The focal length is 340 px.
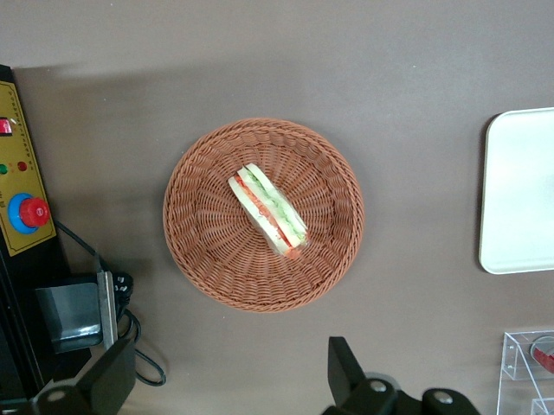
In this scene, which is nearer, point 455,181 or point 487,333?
point 455,181

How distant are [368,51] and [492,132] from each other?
0.743ft

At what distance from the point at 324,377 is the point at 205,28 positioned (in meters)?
0.607

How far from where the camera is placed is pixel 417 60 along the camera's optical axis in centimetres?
48.7

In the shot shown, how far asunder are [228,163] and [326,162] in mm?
146

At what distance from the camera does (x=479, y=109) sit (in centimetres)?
50.3

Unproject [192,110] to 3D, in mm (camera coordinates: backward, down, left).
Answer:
(-499, -151, 129)

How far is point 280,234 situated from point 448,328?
1.252 ft

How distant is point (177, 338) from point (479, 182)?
566mm

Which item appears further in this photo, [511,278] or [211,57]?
[511,278]

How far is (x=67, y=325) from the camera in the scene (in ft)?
1.630

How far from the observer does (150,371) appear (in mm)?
599

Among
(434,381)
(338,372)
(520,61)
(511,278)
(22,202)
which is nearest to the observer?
(338,372)

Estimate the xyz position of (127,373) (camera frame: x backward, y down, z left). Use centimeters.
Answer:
(-13.5, 6.5, 6.1)

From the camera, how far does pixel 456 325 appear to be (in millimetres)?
586

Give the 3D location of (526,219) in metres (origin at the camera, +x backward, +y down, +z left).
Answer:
(-0.540, 0.012, -0.400)

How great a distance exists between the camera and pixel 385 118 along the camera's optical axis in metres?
0.505

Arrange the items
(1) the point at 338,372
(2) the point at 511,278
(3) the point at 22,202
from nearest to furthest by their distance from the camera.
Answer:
(1) the point at 338,372 → (3) the point at 22,202 → (2) the point at 511,278

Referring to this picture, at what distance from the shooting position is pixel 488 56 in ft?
1.597

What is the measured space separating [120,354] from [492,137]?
57.1 cm

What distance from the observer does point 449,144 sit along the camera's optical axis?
1.689 feet

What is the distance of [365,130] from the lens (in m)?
0.509

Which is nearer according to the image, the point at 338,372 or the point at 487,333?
the point at 338,372
